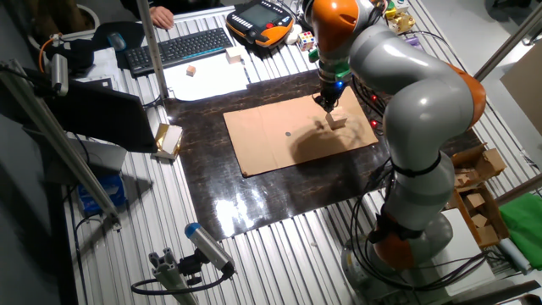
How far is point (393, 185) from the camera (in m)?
0.941
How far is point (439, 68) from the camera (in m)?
0.818
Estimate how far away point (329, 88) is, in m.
1.221
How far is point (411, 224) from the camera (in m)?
0.909
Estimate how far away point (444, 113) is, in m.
0.741
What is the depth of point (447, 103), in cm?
74.3
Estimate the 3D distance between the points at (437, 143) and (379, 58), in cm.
23.2
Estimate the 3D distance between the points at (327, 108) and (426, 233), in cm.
56.0
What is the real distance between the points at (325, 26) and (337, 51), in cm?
9.6
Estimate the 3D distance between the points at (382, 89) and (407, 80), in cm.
6.2
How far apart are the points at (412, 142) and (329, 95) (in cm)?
53.5
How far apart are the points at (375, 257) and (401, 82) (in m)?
0.446
